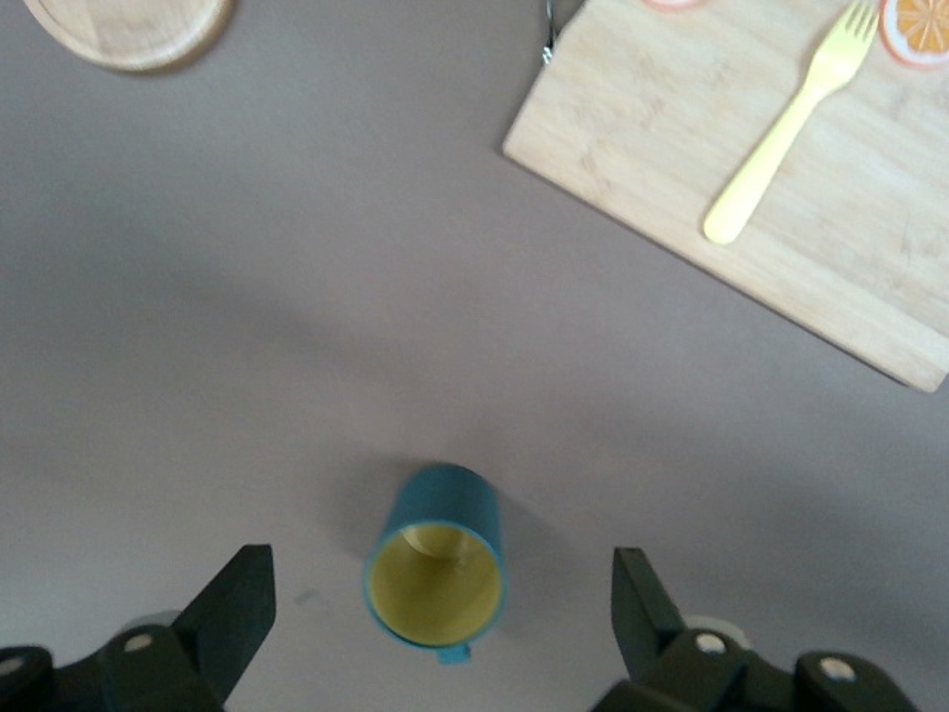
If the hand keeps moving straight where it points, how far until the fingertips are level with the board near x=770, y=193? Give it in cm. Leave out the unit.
21.1
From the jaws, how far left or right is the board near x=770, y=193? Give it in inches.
7.6 to the right
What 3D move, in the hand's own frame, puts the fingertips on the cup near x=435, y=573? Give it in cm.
2.1 to the left, 10.9 down and 23.5 forward
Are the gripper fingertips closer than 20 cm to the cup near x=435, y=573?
No
